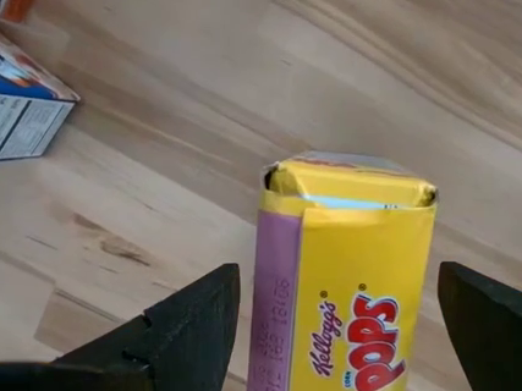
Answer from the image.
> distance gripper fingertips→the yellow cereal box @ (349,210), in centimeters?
Close to 3.1 cm.
